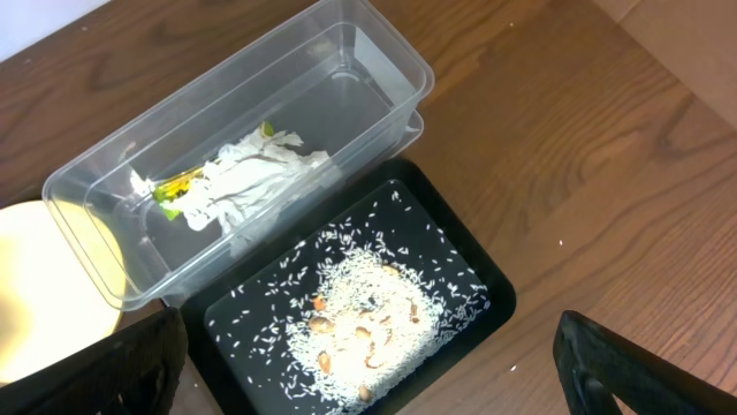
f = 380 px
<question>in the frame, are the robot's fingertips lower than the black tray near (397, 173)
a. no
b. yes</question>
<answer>b</answer>
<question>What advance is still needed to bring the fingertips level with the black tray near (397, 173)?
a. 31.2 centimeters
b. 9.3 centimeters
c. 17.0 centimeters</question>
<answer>a</answer>
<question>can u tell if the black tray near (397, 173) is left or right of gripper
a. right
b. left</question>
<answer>a</answer>
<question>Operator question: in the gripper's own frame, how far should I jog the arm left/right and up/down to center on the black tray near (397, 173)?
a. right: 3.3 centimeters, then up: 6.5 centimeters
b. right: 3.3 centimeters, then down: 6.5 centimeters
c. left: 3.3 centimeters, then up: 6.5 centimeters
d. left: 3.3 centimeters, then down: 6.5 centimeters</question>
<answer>b</answer>
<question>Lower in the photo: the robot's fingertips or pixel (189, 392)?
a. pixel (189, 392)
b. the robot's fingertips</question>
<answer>a</answer>
